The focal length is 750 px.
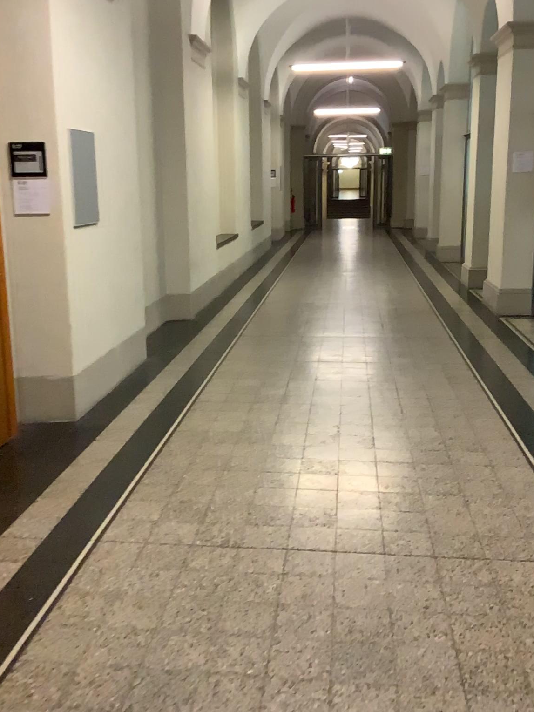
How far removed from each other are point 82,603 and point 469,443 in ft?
7.95

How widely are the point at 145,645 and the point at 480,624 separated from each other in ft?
3.74

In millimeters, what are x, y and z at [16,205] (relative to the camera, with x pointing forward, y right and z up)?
(4359, -1482, 888)

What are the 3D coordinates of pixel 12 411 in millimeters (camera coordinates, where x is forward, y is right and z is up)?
(4466, -1516, -331)

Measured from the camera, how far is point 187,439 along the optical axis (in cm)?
438

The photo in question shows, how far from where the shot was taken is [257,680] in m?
2.36

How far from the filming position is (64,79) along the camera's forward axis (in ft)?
14.9

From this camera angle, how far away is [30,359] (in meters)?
4.62

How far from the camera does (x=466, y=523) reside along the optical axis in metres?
3.35

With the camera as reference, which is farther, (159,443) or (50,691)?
(159,443)

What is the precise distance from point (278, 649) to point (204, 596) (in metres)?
0.41

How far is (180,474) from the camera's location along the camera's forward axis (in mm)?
3899

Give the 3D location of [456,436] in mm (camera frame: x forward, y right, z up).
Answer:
(4414, 1109, -468)

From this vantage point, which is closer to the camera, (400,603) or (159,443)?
(400,603)

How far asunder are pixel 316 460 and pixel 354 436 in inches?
17.4

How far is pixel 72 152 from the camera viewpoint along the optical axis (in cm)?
468

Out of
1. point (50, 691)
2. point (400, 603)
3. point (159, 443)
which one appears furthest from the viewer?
point (159, 443)

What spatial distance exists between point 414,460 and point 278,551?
1.23 metres

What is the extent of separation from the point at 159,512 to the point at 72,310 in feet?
5.94

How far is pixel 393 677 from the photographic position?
237cm

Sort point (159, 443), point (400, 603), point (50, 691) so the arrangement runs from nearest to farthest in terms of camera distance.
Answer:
point (50, 691), point (400, 603), point (159, 443)

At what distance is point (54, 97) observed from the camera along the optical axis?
4.34 metres
